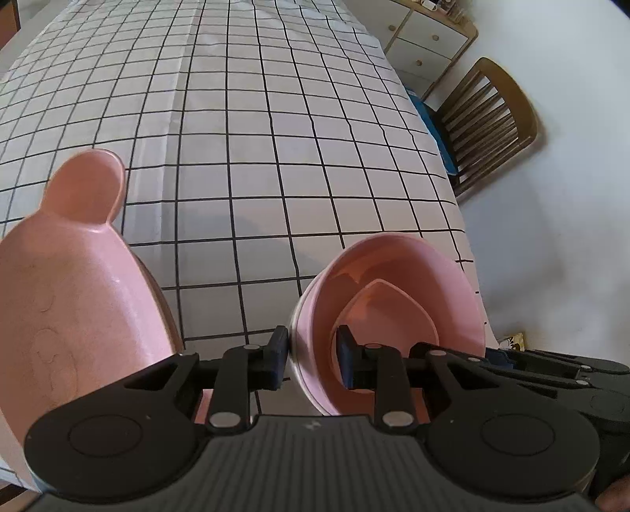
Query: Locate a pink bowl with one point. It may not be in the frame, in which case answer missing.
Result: (398,276)
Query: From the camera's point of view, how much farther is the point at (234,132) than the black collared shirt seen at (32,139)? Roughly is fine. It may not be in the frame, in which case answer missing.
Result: missing
